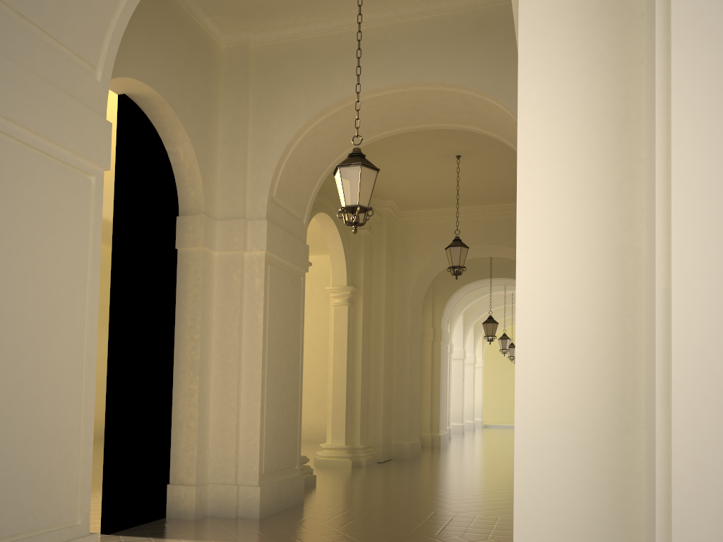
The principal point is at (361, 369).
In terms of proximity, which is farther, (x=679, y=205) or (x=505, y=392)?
(x=505, y=392)

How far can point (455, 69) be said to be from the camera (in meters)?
7.67

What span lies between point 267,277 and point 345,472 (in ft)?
20.1

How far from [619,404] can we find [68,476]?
4.27m

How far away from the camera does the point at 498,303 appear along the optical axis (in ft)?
95.6

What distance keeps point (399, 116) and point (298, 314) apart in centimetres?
320

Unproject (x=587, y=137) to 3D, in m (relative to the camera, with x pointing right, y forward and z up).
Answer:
(1.04, 2.84, 1.07)

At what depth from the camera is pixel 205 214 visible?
8.22m

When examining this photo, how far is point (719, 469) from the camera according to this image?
7.42 ft

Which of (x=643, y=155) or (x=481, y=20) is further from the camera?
(x=481, y=20)

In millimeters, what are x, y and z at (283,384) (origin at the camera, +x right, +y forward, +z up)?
(-1127, 8935, -212)

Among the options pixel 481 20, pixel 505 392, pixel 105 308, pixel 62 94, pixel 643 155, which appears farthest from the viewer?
pixel 505 392

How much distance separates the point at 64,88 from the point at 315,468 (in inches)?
402

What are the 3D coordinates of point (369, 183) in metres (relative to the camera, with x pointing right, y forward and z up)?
(0.08, 6.24, 1.88)

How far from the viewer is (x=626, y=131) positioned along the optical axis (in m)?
2.79

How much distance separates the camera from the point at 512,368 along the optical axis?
4155 cm

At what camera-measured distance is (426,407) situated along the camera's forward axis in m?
20.7

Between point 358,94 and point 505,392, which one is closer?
point 358,94

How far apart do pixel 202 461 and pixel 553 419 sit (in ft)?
20.5

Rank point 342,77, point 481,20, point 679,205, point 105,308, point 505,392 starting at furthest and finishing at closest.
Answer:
point 505,392 → point 105,308 → point 342,77 → point 481,20 → point 679,205

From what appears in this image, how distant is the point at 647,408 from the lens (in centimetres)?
260

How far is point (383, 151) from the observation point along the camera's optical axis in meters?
12.5

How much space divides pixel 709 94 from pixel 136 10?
6618 mm
